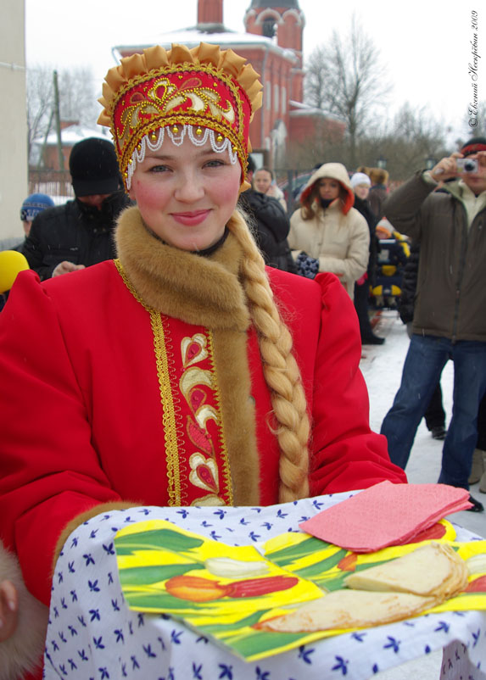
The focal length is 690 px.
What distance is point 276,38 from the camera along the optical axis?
46.9 meters

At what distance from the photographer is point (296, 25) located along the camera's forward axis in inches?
1844

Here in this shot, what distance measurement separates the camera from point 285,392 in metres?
1.59

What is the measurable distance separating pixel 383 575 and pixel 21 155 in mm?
7132

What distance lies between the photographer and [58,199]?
17.6 metres

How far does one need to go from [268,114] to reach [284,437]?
39.7 meters

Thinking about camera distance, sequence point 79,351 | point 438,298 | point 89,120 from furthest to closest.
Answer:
point 89,120
point 438,298
point 79,351

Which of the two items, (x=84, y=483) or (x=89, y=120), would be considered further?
(x=89, y=120)

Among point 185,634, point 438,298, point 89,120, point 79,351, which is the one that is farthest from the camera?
point 89,120

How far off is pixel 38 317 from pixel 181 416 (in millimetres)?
384

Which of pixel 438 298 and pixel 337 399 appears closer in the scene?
pixel 337 399

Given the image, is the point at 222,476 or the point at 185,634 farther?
the point at 222,476

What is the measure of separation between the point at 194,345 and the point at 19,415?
1.40 feet

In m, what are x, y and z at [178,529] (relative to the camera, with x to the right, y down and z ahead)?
(-0.11, 0.32, 1.16)

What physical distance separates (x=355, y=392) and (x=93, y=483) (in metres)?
0.66

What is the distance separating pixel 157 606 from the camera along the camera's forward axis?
95cm

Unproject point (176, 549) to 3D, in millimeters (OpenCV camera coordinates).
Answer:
(-107, 339, 1109)

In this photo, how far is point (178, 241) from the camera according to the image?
5.24ft

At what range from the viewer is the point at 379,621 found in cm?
91

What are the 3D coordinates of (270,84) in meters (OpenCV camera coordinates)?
(1.51, -14.24, 38.28)

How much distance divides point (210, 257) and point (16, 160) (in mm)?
6191

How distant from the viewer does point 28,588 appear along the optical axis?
1.34 metres

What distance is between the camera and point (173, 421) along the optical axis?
1.53 metres
